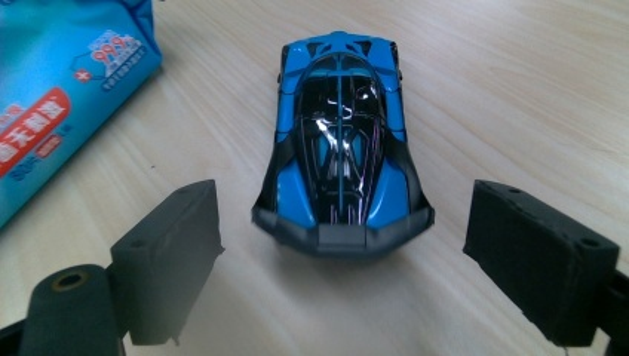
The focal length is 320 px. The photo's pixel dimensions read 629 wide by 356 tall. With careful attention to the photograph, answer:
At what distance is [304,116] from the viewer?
0.150m

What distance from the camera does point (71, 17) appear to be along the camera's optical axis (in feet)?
0.582

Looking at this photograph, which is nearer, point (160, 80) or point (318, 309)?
point (318, 309)

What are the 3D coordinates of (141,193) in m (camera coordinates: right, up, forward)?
(-0.091, -0.008, 0.170)

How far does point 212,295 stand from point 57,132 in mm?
123

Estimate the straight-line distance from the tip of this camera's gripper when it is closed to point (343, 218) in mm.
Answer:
14

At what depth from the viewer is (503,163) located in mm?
162

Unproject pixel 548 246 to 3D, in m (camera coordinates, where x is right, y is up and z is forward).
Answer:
(0.050, -0.015, 0.069)

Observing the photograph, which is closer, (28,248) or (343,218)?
(343,218)

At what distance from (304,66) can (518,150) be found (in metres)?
0.120

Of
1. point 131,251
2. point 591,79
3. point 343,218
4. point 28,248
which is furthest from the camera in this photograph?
point 591,79

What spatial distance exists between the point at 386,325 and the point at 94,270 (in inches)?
4.17

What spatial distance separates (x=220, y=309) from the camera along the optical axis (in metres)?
0.136

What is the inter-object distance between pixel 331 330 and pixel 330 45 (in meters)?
0.144

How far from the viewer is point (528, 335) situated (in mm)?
122

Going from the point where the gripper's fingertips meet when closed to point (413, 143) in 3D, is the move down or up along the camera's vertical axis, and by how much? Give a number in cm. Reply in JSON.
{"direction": "up", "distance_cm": 2.5}

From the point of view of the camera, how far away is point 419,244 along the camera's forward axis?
0.474 feet

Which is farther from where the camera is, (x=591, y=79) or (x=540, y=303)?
(x=591, y=79)

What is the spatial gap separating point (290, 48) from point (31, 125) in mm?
138

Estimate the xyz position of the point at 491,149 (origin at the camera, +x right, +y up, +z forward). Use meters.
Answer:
(0.093, 0.015, 0.167)

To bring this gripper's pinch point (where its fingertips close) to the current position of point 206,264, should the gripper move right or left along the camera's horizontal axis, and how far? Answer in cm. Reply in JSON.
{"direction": "left", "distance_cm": 3.8}

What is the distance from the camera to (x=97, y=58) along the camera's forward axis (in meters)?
0.182

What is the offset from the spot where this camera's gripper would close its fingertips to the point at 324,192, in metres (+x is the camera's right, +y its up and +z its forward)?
(-0.005, 0.001, 0.017)

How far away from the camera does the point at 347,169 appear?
13.3 centimetres

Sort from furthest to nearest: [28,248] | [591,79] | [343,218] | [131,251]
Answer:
[591,79], [28,248], [343,218], [131,251]

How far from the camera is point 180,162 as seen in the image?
0.179m

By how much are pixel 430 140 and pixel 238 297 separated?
0.409ft
